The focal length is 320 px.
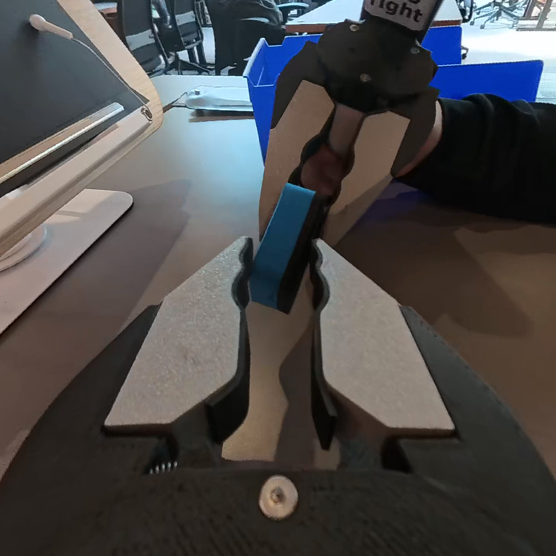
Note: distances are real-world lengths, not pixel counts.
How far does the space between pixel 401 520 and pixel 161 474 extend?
38mm

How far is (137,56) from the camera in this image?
7.618ft

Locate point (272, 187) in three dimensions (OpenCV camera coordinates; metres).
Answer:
(-0.003, -0.048, 0.168)

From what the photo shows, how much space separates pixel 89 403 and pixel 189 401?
0.81 inches

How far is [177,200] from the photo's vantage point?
1.161 ft

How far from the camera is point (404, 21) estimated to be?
192mm

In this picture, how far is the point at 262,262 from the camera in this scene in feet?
0.441

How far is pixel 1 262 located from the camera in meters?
0.278

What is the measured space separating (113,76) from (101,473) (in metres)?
0.334

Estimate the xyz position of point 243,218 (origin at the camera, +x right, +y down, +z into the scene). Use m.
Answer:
(-0.034, -0.060, 0.320)

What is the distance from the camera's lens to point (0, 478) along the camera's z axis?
0.168 metres

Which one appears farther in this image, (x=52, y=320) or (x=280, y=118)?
(x=52, y=320)

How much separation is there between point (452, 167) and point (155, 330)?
0.288m

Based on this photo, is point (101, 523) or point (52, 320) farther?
point (52, 320)

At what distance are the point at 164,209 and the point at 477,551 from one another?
349 millimetres

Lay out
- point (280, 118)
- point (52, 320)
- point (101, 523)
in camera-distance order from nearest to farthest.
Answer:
1. point (101, 523)
2. point (280, 118)
3. point (52, 320)

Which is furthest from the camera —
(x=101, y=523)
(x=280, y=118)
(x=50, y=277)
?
(x=50, y=277)

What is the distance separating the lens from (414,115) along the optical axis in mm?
185

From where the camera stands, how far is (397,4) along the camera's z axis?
183 millimetres

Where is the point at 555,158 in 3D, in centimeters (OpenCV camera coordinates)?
(22.7, -9.9, 26.0)

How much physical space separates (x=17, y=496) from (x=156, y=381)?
2.8 cm

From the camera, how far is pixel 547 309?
219 mm

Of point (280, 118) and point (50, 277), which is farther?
point (50, 277)
